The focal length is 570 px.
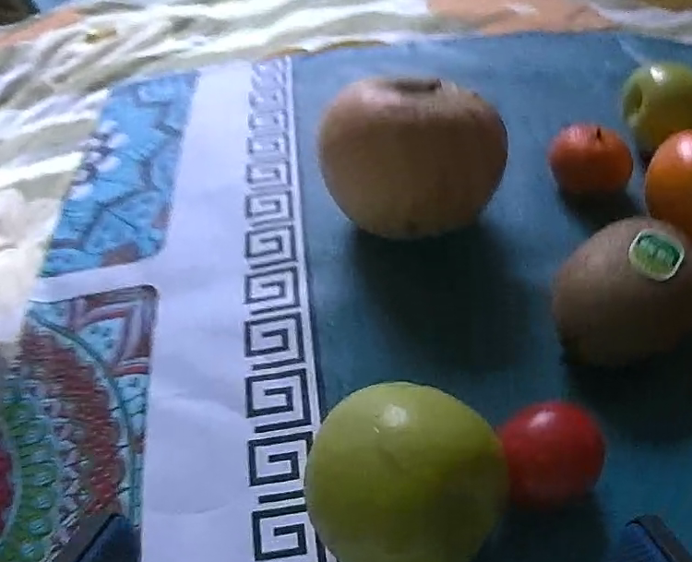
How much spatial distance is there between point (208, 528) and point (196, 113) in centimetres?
24.0

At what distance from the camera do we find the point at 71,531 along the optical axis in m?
0.160

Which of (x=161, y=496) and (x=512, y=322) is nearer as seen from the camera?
(x=161, y=496)

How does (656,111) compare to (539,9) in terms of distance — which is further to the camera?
(539,9)

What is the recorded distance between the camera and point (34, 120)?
756mm

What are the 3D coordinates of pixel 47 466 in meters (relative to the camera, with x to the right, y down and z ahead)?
(-0.109, 0.063, 0.176)

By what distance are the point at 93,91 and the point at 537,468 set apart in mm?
845

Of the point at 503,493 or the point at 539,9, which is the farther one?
the point at 539,9

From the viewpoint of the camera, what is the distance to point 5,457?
0.567 ft

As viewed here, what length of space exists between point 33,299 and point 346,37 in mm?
646

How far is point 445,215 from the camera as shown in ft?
0.671

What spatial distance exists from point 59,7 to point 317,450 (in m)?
1.272

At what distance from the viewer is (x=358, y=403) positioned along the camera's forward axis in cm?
13.6

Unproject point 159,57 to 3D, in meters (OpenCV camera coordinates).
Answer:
(-0.293, -0.357, 0.814)

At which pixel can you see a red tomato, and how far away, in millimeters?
(551,452), 142 millimeters

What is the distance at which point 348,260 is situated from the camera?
0.227 metres

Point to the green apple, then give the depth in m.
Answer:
(406, 483), 0.118 m

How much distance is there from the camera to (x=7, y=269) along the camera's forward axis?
1.725 feet

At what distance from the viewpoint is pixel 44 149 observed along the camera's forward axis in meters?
0.697
